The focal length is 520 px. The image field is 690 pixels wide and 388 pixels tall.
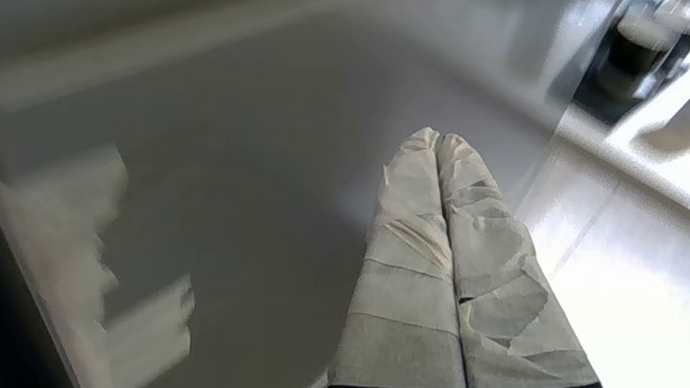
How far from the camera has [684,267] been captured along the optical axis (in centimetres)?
166.0

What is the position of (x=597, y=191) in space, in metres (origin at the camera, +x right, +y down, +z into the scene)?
(0.937, -0.010, 1.903)

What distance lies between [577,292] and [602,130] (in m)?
1.017

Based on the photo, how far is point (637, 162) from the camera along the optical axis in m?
0.659

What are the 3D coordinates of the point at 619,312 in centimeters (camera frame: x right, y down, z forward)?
(81.4, 35.3, 152.0)

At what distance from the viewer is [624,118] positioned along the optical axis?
28.95 inches

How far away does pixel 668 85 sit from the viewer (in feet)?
2.567

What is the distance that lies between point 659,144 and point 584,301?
0.978 metres

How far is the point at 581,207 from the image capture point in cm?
185.0

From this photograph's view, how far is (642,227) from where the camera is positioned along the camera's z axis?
1782mm

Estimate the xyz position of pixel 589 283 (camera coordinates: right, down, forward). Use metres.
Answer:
(0.762, 0.277, 1.602)

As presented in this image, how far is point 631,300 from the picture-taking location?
1556 millimetres

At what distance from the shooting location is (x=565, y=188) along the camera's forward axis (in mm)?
1888

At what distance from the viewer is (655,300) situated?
1.560 meters
